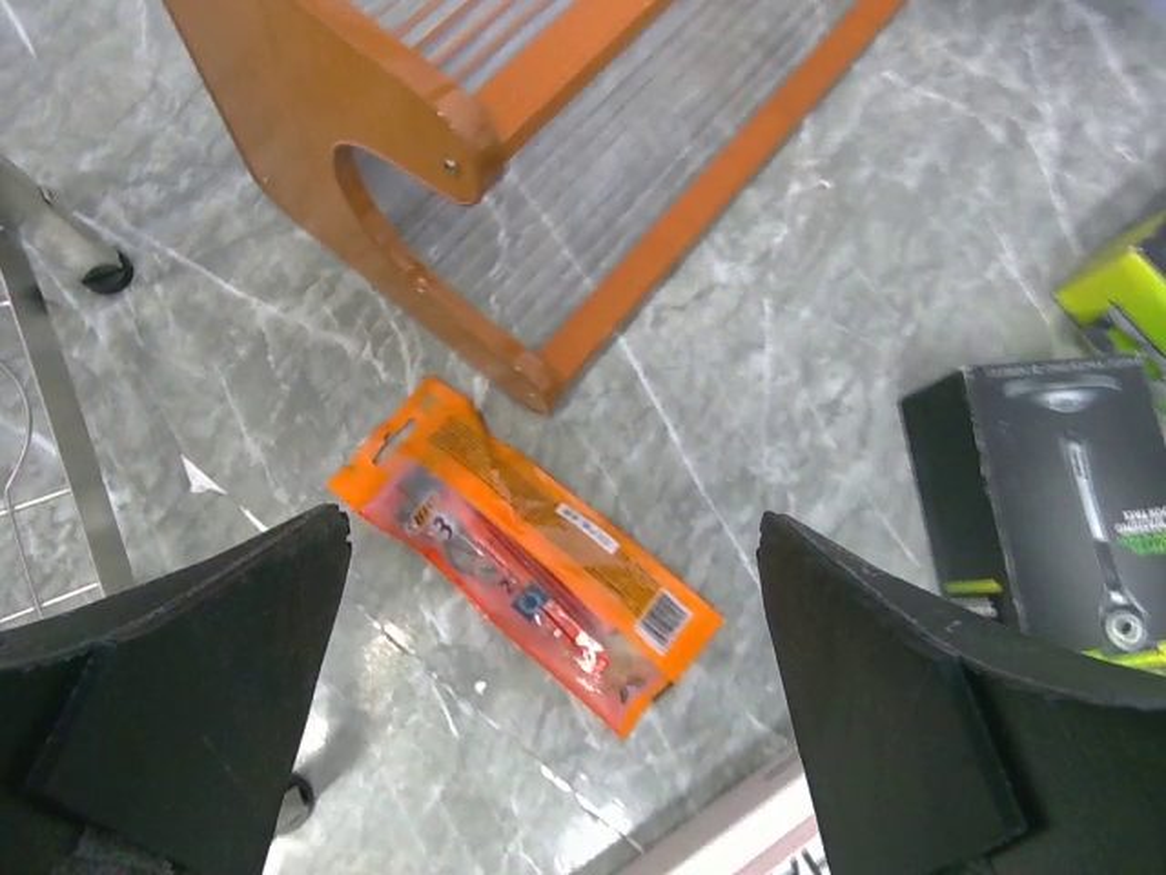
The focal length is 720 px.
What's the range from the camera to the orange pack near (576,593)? Around 32cm.
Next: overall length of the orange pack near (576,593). Around 18cm.
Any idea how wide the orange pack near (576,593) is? Around 7cm.
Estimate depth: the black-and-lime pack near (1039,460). Around 32cm.
